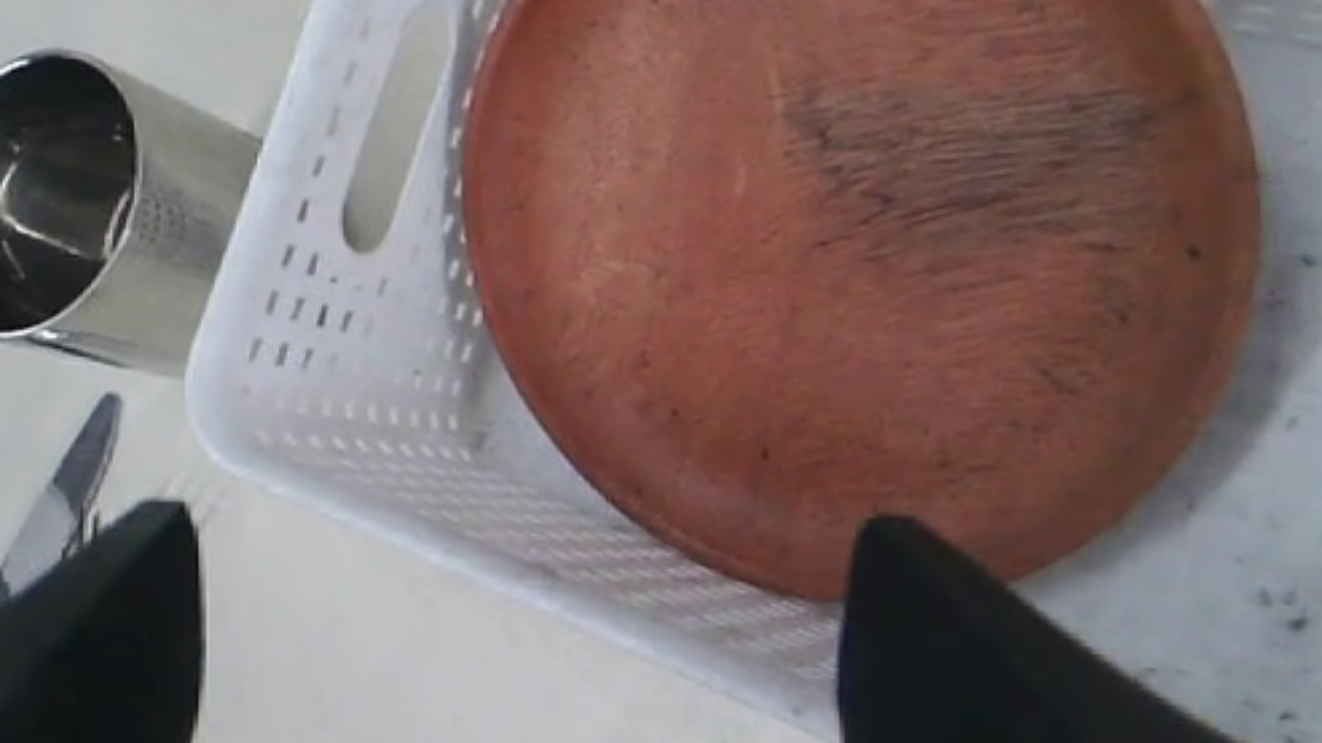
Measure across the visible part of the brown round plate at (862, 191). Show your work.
Real span ~ 14.5 cm
Opposite edges: (471, 241), (1251, 150)
Span in pixels = sqrt((1251 - 471)**2 + (241 - 150)**2) = 785 px
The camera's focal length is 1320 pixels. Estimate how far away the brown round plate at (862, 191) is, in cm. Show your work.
Depth = focal length * real span / span in pixels = 1320 * 14.5 / 785 = 24.4 cm
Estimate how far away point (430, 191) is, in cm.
28.5
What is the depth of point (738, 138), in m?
0.258
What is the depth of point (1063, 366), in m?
0.232
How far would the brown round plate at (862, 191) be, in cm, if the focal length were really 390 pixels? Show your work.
Depth = focal length * real span / span in pixels = 390 * 14.5 / 785 = 7.2 cm
